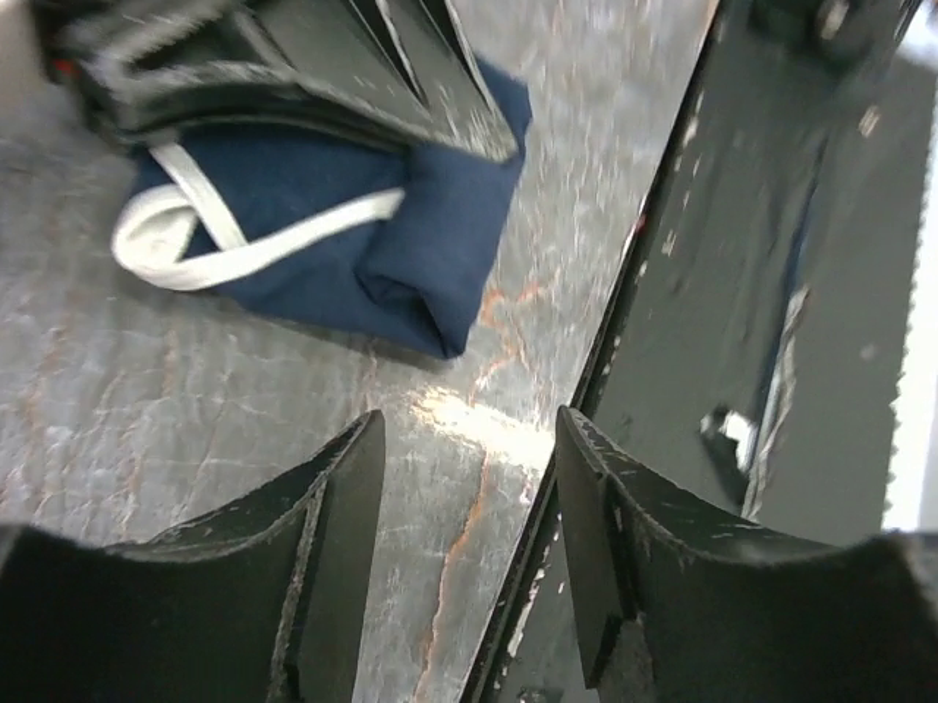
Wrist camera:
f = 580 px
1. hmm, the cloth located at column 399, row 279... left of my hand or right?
Left
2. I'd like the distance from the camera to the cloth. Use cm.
~16.7 cm
